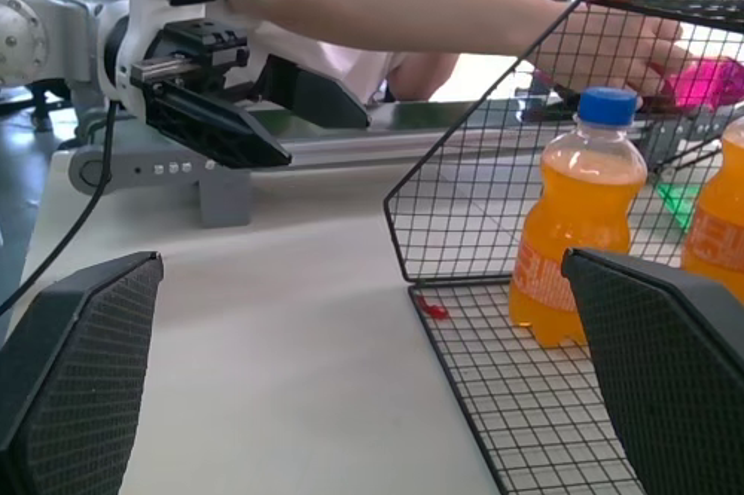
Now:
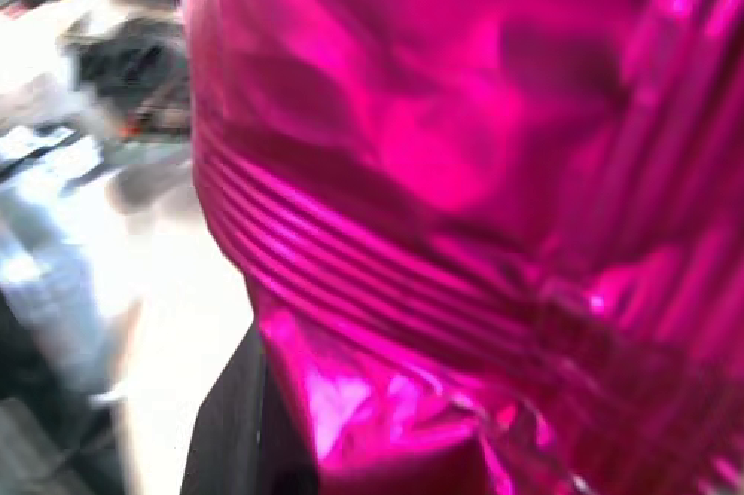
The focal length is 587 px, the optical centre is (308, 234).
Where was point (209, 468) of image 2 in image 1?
on the gripper
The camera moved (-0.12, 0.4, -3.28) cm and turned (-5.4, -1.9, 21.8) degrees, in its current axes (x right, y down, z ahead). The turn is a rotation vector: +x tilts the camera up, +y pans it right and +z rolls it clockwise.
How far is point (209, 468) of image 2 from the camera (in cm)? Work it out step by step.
Same point in image 1: it moves with the camera, so can't triangulate
Estimated depth ≈ 7.4 cm
